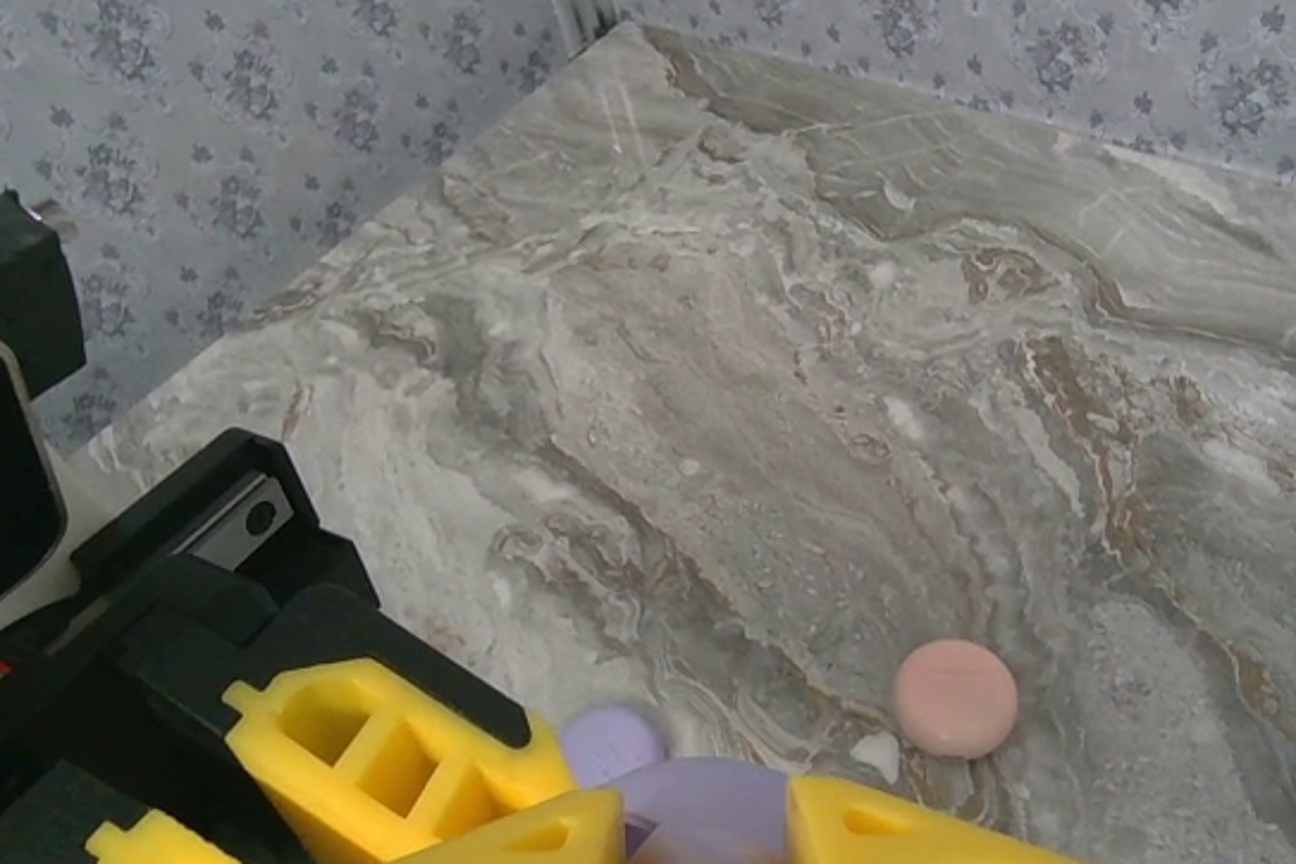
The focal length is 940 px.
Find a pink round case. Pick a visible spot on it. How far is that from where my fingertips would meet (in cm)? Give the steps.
Where the fingertips would meet: pixel (706, 825), depth ~ 9.4 cm
Pink round case: pixel (955, 698), depth ~ 37.3 cm
Forward = object depth - fingertip depth = 37.3 - 9.4 = 27.9 cm
Right of the fingertips ~ 10.3 cm
Down from the fingertips ~ 5.5 cm
Total distance = sqrt(forward**2 + right**2 + down**2) = sqrt(27.9**2 + 10.3**2 + 5.5**2) = 30.2 cm
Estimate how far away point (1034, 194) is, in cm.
56.7
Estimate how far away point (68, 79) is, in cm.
55.7
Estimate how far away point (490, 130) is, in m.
0.73
